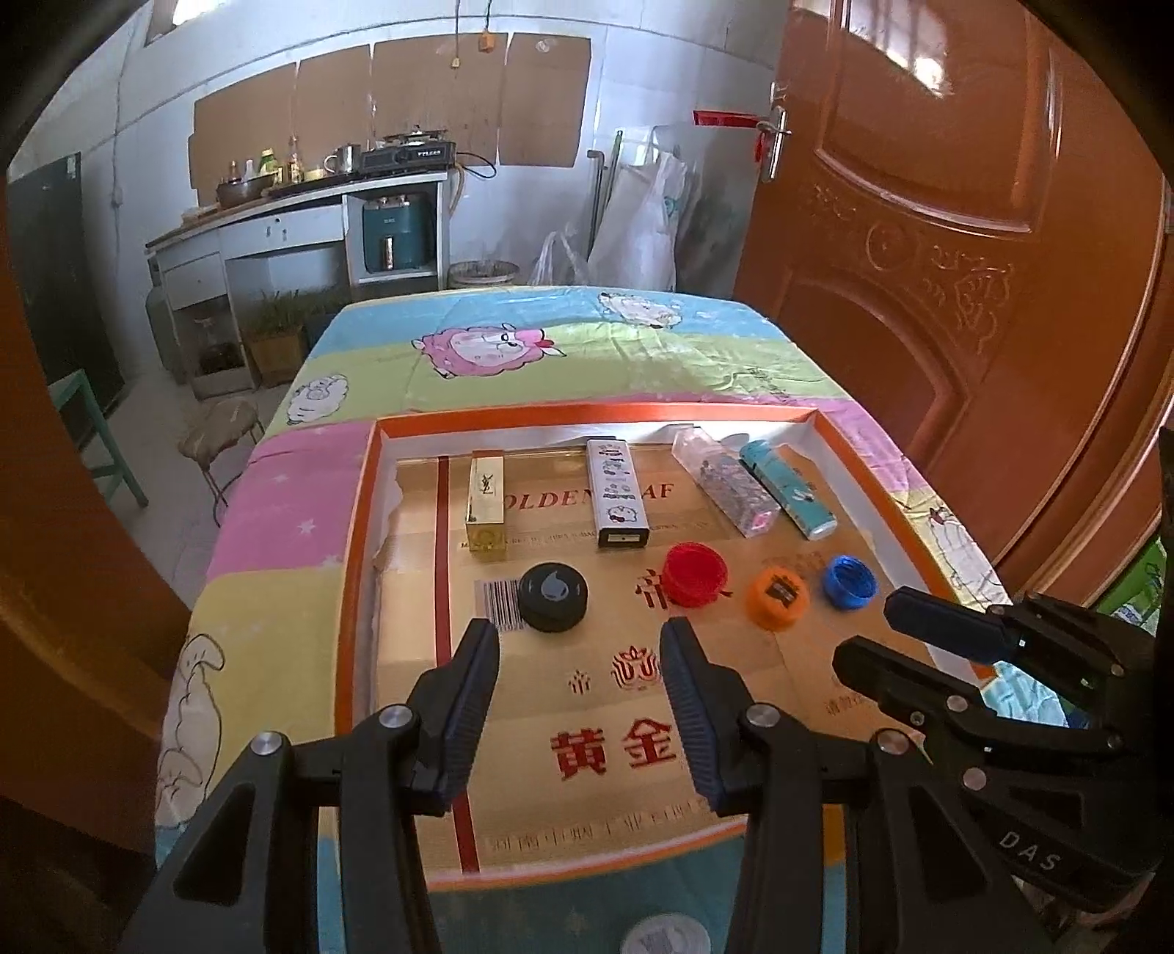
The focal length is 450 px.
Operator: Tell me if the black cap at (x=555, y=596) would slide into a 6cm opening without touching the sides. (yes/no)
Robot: Yes
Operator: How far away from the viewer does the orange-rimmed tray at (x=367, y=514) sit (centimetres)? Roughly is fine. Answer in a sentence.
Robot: Measured from the camera, the orange-rimmed tray at (x=367, y=514) is 20cm away.
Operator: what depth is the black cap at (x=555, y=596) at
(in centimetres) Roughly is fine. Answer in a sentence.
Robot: In this image, the depth of the black cap at (x=555, y=596) is roughly 18cm.
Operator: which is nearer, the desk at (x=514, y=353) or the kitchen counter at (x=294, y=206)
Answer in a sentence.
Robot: From the camera's viewpoint, the closer of the desk at (x=514, y=353) and the kitchen counter at (x=294, y=206) is the desk.
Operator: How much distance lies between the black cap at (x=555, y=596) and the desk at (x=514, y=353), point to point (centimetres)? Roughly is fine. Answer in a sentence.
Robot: distance from the black cap at (x=555, y=596) to the desk at (x=514, y=353) is roughly 26cm
